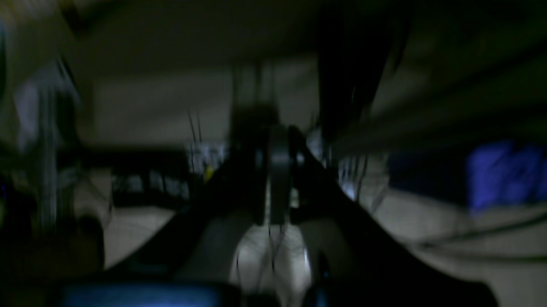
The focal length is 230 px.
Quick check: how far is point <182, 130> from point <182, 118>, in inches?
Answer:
0.7 inches
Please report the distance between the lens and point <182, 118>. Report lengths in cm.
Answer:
34.9 centimetres
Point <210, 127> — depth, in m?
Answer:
0.350 metres
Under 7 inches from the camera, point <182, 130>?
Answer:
No
